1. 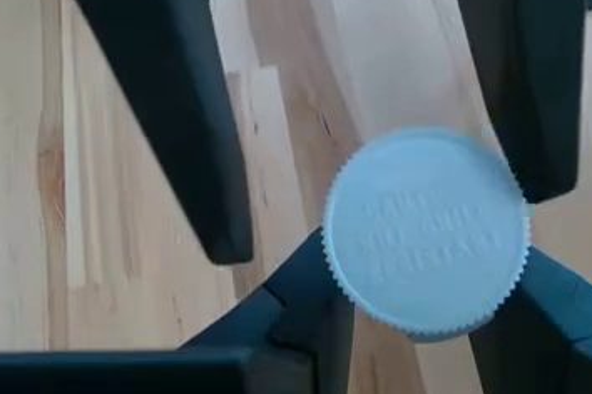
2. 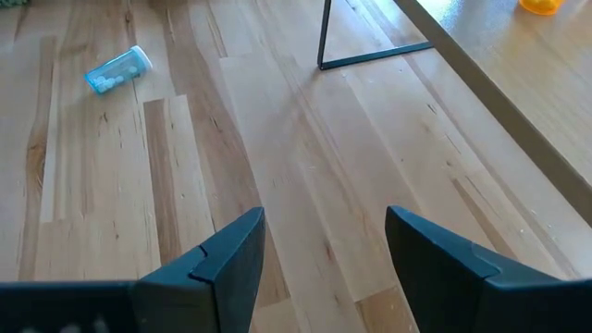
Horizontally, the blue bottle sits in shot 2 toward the left.
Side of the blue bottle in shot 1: right.
